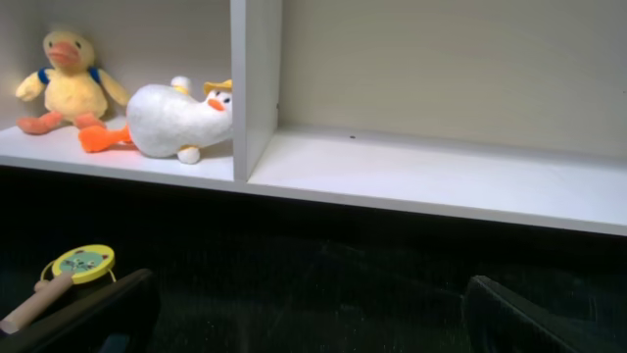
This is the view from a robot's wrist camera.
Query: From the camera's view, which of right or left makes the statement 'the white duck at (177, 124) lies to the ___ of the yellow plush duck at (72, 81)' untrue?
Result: Left
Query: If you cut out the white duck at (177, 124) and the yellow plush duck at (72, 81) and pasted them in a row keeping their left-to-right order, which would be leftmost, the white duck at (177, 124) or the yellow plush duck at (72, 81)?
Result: The yellow plush duck
